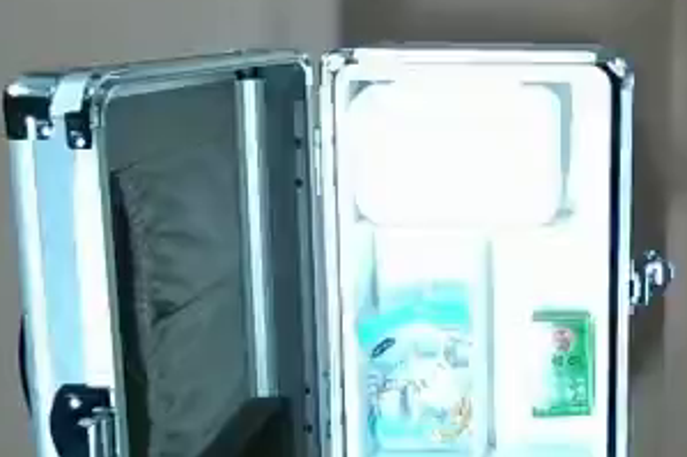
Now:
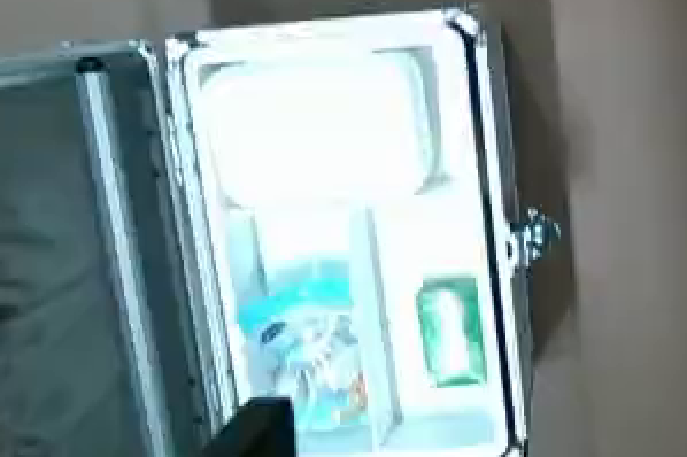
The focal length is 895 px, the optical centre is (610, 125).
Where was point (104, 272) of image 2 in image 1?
[240, 274]
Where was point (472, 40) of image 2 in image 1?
[619, 82]
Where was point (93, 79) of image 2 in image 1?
[250, 85]
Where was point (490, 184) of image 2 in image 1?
[620, 224]
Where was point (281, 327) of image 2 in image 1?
[391, 343]
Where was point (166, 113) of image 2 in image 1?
[315, 125]
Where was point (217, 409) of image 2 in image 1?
[326, 419]
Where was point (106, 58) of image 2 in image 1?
[268, 67]
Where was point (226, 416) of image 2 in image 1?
[333, 427]
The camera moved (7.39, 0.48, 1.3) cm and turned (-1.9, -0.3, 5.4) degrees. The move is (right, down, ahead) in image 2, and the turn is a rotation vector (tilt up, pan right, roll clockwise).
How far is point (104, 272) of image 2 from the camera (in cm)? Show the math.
Match in image 1: (240, 274)
Lens distortion: small
Without the rotation = (240, 274) rotated by (1.9, 0.3, -5.4) degrees = (262, 277)
Parallax in x = 262 - 104 = 158 px
Pixels from centre = 262 - 610 = -348 px
Depth = (focal length * move right - pixels from centre * move ahead) / parallax = (895 * 7.39 - (-348) * 1.3) / 158 = (6614.05 - (-452.4)) / 158 = 7066.45 / 158 = 44.7 cm
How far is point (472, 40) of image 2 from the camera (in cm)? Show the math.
Match in image 1: (619, 82)
Lens distortion: small
Without the rotation = (619, 82) rotated by (1.9, 0.3, -5.4) degrees = (618, 51)
Parallax in x = 618 - 472 = 146 px
Pixels from centre = 618 - 610 = 8 px
Depth = (focal length * move right - pixels from centre * move ahead) / parallax = (895 * 7.39 - 8 * 1.3) / 146 = (6614.05 - 10.4) / 146 = 6603.65 / 146 = 45.2 cm
